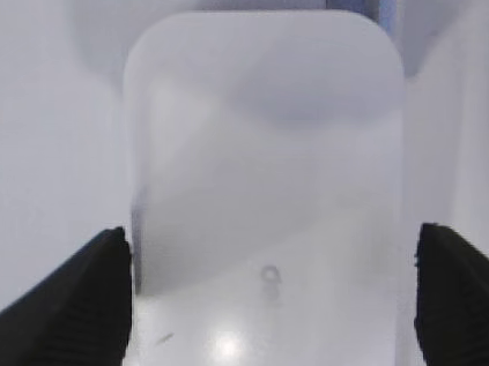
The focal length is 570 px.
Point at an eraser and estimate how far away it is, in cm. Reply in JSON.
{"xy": [265, 155], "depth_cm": 12.9}
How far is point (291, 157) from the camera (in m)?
0.130
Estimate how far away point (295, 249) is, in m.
0.134
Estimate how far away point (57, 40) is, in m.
0.148
